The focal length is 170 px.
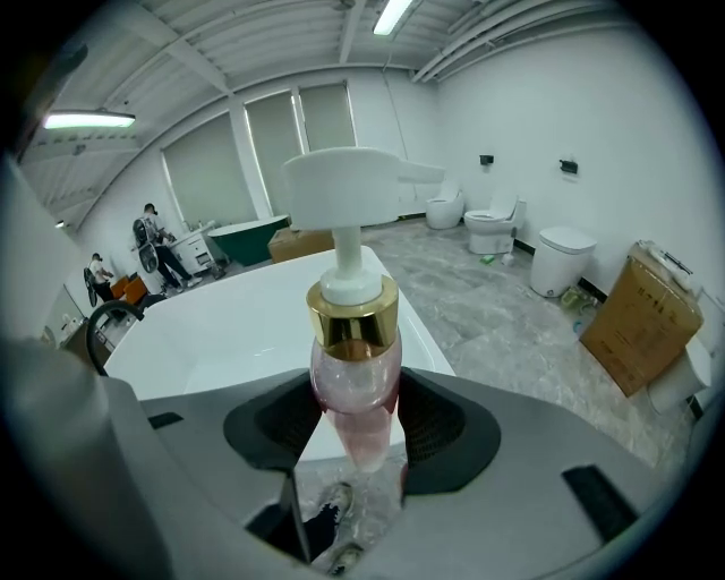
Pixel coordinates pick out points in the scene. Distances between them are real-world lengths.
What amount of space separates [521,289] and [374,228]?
2.244 meters

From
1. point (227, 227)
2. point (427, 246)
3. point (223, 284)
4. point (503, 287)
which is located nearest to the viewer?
point (223, 284)

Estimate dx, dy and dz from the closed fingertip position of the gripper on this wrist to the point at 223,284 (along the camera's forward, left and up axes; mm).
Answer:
(604, 676, 69)

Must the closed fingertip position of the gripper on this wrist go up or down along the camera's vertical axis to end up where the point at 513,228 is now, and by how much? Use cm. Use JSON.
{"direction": "up", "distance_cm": 61.9}

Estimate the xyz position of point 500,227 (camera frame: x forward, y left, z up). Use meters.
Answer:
(1.411, -1.408, 0.624)

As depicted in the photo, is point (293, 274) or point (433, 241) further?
point (433, 241)

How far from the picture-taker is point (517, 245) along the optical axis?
5.507 feet

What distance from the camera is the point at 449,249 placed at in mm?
1804

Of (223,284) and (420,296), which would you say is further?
(420,296)

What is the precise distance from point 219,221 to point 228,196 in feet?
1.559

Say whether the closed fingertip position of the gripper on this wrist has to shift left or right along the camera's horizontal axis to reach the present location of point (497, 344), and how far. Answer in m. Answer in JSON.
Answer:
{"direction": "right", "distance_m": 0.784}

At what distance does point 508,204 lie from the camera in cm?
136.8

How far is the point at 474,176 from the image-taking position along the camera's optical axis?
1957 millimetres

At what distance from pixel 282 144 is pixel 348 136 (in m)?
1.043

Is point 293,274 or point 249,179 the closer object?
point 293,274

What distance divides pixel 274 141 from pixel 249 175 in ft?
2.189

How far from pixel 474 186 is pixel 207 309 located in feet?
10.569

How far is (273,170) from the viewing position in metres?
2.254

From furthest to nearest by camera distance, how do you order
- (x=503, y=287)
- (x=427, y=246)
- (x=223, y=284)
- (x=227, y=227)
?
(x=227, y=227), (x=427, y=246), (x=503, y=287), (x=223, y=284)

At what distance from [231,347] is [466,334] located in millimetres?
1335

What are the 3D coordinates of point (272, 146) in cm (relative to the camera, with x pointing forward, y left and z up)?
(204.8, 140.8, 222.9)

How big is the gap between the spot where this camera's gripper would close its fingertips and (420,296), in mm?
1230

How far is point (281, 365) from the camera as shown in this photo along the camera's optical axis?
72.6 cm

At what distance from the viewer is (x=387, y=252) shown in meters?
1.938

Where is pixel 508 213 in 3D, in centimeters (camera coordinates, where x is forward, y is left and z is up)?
(138.4, -152.9, 78.3)

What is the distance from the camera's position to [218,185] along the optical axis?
2.057m

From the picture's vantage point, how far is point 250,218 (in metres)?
2.484
